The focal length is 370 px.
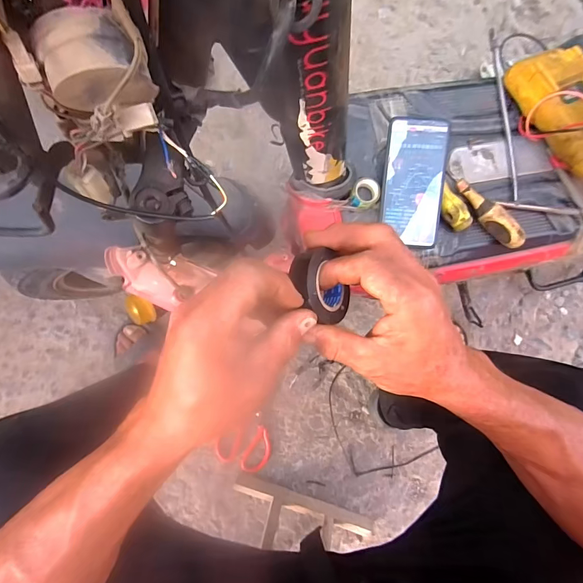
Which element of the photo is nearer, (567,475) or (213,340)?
(213,340)

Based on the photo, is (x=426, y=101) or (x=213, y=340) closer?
(x=213, y=340)

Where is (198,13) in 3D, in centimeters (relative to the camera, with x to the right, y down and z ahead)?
(-5.0, -15.0, 20.9)

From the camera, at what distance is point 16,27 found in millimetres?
178

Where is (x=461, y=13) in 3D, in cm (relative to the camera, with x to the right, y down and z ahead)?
(45.2, -73.3, 99.7)

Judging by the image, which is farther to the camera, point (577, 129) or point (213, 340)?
point (577, 129)

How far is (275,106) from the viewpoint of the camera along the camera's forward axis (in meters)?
0.303

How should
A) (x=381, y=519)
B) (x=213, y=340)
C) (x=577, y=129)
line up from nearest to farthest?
(x=213, y=340) → (x=577, y=129) → (x=381, y=519)

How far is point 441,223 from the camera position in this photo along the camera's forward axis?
502 millimetres

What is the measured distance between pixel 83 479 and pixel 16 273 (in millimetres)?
396

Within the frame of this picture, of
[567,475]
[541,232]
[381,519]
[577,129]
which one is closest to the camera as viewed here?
[567,475]

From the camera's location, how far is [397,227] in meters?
0.485

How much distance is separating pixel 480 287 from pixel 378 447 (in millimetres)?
446

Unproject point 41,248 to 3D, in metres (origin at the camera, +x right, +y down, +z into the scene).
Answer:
(-0.281, -0.046, 0.423)

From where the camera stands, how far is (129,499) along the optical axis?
23.9 centimetres

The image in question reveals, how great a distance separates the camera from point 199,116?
0.264 metres

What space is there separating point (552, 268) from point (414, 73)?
60.2 centimetres

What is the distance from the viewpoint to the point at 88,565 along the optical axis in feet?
0.799

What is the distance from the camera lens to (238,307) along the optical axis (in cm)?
21.2

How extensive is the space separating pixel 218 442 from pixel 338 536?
1.080 ft

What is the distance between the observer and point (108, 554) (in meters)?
0.254

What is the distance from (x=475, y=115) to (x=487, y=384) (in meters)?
0.443

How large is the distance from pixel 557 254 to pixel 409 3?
835 millimetres
